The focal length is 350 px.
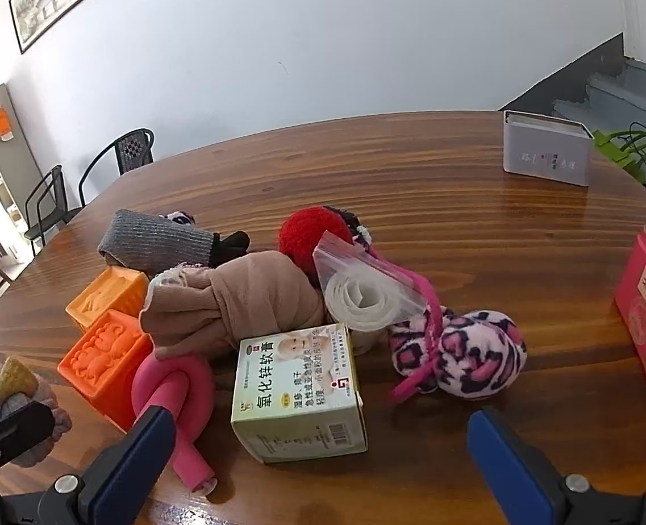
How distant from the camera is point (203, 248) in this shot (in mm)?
245

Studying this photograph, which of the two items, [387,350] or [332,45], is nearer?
[387,350]

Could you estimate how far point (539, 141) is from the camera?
1.016 feet

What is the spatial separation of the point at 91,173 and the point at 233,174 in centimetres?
244.1

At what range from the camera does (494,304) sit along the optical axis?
20.0 centimetres

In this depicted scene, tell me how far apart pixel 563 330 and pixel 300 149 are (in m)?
0.453

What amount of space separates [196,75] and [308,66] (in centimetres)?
65.7

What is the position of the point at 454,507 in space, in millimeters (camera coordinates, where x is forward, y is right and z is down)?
(111, 56, 99)

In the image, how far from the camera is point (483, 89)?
1.480 metres

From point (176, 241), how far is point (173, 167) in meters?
0.480

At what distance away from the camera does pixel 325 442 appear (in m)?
0.131

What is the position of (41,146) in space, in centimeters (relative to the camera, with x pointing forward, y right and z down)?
(218.0, -241.9, -111.3)

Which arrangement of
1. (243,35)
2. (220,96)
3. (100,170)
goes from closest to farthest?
(243,35), (220,96), (100,170)

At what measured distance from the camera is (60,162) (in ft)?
7.398

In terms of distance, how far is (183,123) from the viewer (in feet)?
6.308

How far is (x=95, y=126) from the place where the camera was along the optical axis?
2.010 metres

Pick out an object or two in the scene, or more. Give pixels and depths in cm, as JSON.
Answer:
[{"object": "grey sleeve", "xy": [151, 244], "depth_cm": 23.1}, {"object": "leopard plush", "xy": [458, 358], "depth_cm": 12.9}, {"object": "red pompom", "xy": [313, 230], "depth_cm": 17.2}, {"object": "beige cloth roll", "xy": [225, 307], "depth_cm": 14.6}, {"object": "zip bag", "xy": [362, 290], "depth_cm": 16.4}, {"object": "grey tin box", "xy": [546, 156], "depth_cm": 31.4}]

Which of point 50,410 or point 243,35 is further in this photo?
point 243,35
